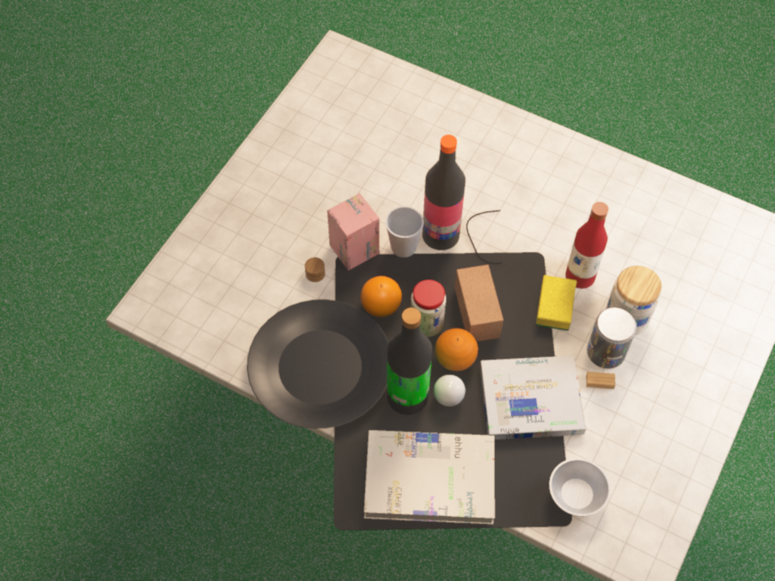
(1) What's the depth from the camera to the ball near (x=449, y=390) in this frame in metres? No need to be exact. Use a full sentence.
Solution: The scene depth at the ball near (x=449, y=390) is 2.0 m.
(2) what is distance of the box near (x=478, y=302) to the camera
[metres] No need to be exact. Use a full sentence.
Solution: The box near (x=478, y=302) is at a depth of 2.1 m.
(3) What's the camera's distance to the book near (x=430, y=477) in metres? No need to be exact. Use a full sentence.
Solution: The camera sees the book near (x=430, y=477) at a depth of 2.0 m.
